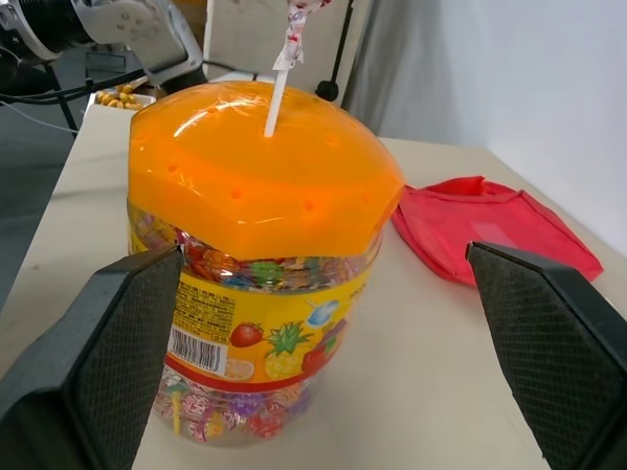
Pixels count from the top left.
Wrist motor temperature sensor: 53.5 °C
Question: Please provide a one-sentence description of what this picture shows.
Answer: A clear container of colorful wrapped candies with an orange lid stands on a pale table between two dark gripper fingers, with a red fabric item behind it and part of a robotic arm in the background.

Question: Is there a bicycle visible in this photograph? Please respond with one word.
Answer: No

Question: Compute the depth of point (73,308) in camera coordinates. In m, please. A rough figure will do. Return JSON.
Answer: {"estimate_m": 0.06}

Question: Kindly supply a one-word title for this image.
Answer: Candy

Question: Please tell me the depth of the orange lid seen at (253,169) as seen from the camera. In m, please. A rough figure will do. Return JSON.
Answer: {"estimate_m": 0.16}

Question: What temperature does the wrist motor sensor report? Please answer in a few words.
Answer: 53.5 °C

Question: Along the viewing direction, how far away is point (310,323), in m? A rough figure will do. Return JSON.
Answer: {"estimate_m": 0.20}

Question: How much distance separates the camera from point (268,348), in m? A rough figure will do. Return JSON.
Answer: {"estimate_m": 0.20}

